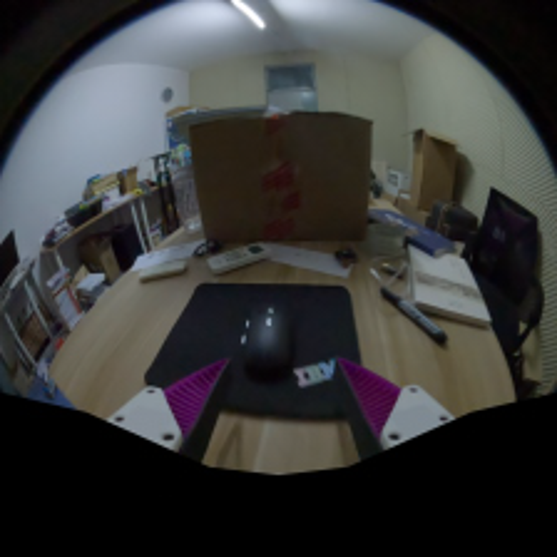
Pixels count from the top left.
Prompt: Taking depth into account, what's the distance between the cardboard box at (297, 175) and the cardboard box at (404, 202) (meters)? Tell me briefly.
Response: Roughly 2.058 metres in a straight line.

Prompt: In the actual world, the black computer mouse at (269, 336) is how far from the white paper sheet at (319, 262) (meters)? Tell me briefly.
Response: 0.245 metres or so.

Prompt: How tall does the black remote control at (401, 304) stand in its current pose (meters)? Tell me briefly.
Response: It stands 0.015 metres high.

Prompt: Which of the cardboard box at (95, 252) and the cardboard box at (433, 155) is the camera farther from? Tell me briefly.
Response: The cardboard box at (95, 252) is farther.

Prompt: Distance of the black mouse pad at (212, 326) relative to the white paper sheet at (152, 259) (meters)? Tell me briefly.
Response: Close to 0.339 metres.

